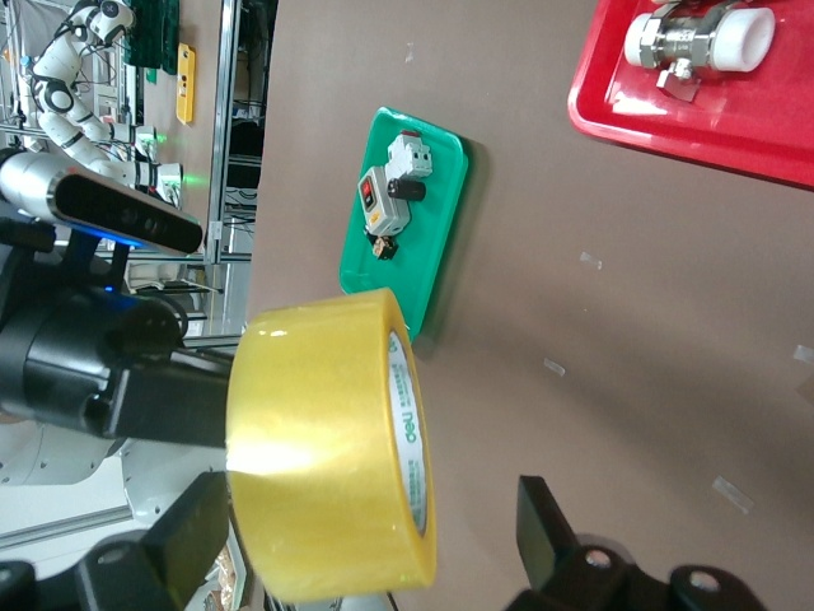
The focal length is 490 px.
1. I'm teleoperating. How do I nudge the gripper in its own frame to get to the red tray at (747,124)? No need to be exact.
right: 28 centimeters; up: 18 centimeters; forward: 24 centimeters
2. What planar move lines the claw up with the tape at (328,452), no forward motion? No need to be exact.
left: 1 centimeter; up: 3 centimeters
